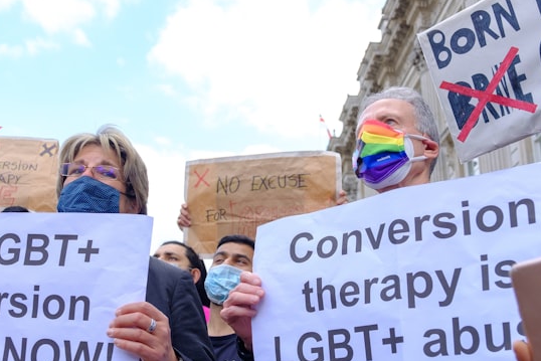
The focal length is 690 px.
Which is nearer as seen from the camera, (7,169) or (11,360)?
(11,360)

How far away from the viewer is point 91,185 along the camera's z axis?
99.6 inches

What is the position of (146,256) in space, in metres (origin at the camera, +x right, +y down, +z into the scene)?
(-0.39, 0.24, 2.12)

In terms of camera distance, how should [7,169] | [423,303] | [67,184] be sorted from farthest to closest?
[7,169] > [67,184] > [423,303]

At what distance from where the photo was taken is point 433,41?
2873mm

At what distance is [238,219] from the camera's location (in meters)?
5.17

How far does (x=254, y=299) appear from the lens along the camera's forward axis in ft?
7.14

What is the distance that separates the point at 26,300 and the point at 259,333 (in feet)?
2.50

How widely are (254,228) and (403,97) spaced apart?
8.33ft

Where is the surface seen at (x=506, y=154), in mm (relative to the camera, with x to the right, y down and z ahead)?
(5285, -572, 15524)

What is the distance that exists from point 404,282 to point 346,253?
0.23 metres

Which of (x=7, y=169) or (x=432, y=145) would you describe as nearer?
(x=432, y=145)

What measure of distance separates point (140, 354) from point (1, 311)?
589 millimetres

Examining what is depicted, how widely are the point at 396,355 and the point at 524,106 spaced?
1.16 metres

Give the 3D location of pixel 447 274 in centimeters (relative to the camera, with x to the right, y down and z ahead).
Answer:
(50, 26, 191)

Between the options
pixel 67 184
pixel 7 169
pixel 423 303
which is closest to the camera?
pixel 423 303

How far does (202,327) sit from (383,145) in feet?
3.00

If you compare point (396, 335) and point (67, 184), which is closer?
point (396, 335)

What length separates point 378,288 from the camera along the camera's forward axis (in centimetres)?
200

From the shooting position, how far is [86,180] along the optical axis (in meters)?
2.54

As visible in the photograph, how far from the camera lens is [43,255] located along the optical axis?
2.23 meters

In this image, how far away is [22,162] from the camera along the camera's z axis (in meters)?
5.23

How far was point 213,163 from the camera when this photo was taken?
5.35 meters
